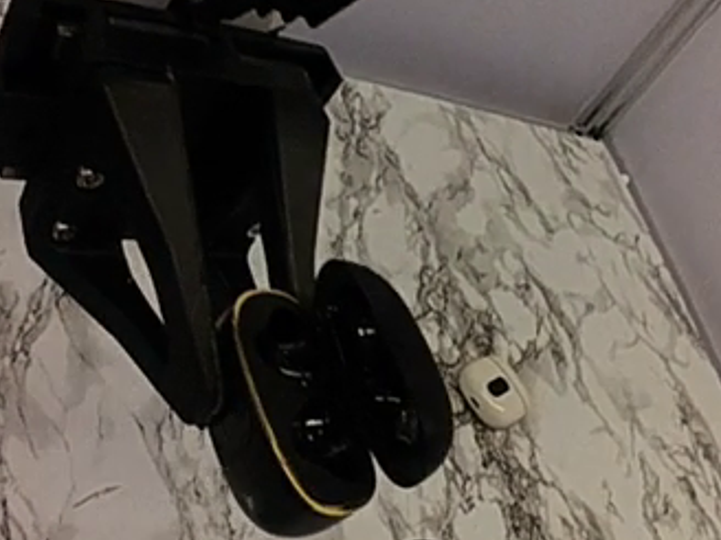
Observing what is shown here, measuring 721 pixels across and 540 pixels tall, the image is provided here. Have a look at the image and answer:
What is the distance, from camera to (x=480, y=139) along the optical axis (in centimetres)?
75.4

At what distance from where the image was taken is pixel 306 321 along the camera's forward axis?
0.558ft

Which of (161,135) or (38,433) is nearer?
(161,135)

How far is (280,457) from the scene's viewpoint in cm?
14.7

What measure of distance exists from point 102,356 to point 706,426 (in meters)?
0.521

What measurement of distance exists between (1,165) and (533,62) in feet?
2.455

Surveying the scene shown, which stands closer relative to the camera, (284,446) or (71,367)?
(284,446)

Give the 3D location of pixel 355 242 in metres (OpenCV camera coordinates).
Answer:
(-0.004, -0.021, 0.586)

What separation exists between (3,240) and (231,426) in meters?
0.353

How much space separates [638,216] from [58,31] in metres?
0.746

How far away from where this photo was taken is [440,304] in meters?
0.589

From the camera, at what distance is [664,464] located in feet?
1.927

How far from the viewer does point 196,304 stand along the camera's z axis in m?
0.161

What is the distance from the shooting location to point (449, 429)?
153 millimetres

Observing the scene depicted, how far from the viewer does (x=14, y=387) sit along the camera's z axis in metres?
0.396

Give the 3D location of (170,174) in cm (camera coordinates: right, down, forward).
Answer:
(-4.3, -2.1, 16.5)

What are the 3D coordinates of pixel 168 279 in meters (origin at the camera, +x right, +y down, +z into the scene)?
(-0.042, 0.003, 0.162)

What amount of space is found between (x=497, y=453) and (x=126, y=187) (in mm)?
414

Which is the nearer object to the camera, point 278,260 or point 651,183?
point 278,260

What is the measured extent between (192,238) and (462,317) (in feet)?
1.452

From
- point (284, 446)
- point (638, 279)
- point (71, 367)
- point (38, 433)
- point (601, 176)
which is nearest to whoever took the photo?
point (284, 446)

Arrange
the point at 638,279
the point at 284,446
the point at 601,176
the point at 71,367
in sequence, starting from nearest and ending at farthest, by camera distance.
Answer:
1. the point at 284,446
2. the point at 71,367
3. the point at 638,279
4. the point at 601,176

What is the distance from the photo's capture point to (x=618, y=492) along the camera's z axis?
547mm
